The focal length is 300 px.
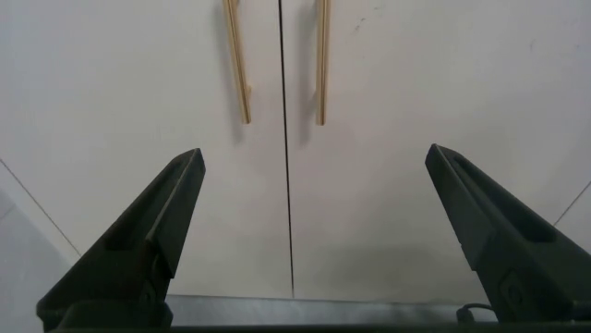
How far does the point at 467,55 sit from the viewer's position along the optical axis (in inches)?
11.21

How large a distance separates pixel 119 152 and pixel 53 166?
11.2 cm

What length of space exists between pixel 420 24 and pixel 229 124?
8.74 inches

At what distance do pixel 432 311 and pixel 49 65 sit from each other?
2.864 ft

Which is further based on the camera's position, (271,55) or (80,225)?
(80,225)

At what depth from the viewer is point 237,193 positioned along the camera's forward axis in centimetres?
43.1

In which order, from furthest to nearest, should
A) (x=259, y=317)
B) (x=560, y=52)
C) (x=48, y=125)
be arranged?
(x=259, y=317)
(x=48, y=125)
(x=560, y=52)

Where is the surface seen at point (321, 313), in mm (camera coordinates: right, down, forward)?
(68, 359, 744)

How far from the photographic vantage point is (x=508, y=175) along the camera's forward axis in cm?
38.7

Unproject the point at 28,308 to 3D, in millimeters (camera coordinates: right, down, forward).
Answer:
(-468, 243, 514)

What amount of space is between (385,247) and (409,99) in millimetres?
283

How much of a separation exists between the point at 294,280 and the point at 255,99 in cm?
41.0

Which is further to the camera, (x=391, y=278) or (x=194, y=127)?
(x=391, y=278)

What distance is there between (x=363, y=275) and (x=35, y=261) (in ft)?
1.968

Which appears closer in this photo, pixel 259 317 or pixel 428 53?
pixel 428 53

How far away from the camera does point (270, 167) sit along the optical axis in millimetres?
394

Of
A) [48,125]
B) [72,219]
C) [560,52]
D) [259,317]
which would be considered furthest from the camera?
[259,317]

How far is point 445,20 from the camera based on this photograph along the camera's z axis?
26.4 cm

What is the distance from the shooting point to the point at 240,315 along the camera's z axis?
0.743 metres

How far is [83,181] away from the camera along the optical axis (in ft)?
1.392

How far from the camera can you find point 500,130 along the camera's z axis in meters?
0.341

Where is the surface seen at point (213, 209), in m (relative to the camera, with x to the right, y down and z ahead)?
(-0.124, 0.060, 0.456)

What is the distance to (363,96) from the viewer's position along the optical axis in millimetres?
319
